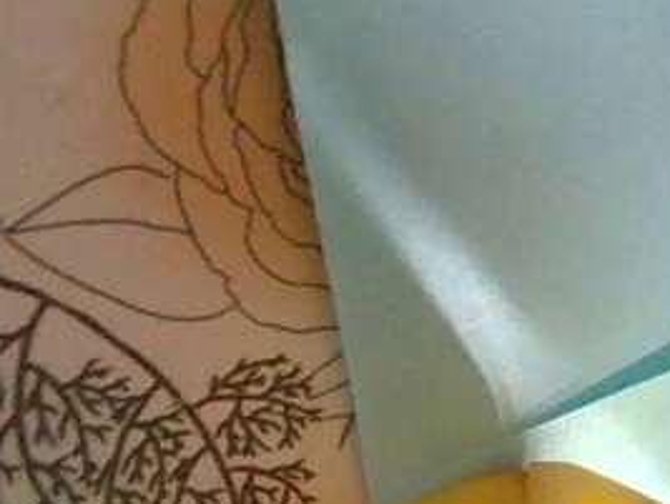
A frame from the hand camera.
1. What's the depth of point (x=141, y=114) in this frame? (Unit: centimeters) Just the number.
6.4
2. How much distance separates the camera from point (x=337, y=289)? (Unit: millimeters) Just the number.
75
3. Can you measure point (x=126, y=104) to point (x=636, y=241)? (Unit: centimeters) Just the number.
4.7
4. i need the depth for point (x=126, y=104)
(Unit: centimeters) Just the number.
6.3
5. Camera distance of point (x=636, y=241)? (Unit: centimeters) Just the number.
8.6
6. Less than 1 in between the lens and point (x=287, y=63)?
No
